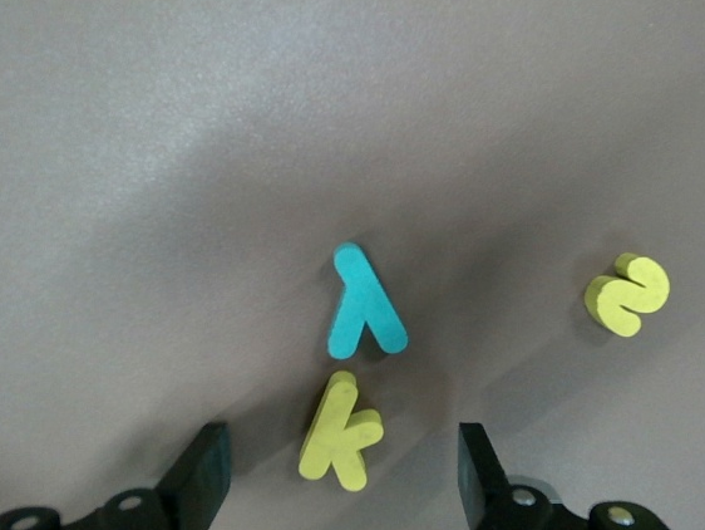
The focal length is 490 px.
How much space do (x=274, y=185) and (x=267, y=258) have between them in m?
0.021

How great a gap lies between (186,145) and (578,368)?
0.455 feet

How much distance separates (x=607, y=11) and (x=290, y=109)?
9.6cm

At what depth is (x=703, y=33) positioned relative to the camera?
13.9cm

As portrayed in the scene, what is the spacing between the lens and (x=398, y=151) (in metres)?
0.138

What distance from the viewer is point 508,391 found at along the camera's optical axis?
155 millimetres

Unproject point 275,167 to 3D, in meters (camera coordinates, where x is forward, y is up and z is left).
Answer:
(0.136, 0.027, 0.021)

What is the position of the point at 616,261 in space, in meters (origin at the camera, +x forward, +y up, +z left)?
(0.150, 0.001, -0.084)

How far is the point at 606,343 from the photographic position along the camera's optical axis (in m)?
0.155

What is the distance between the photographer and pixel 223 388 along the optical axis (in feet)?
0.483

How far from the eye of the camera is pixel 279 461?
15.3 centimetres

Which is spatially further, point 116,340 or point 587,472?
point 587,472

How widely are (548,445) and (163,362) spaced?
126 millimetres

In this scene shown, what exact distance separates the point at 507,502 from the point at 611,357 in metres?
0.074

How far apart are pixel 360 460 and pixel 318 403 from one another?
0.022 meters

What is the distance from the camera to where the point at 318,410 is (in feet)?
0.491

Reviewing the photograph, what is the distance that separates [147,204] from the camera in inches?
5.33

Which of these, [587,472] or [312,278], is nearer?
[312,278]

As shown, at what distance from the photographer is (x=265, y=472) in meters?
0.154

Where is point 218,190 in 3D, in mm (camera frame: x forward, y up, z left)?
(136, 21, 37)
